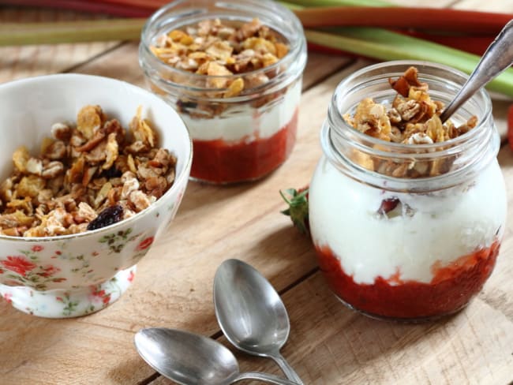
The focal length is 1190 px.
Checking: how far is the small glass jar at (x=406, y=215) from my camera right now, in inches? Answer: 19.1
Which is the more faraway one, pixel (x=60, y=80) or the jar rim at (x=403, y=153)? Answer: pixel (x=60, y=80)
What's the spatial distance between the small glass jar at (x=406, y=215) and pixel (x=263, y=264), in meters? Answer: 0.099
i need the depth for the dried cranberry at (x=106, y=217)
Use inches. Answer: 19.8
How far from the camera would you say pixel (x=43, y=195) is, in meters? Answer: 0.551
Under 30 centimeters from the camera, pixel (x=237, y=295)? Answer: no
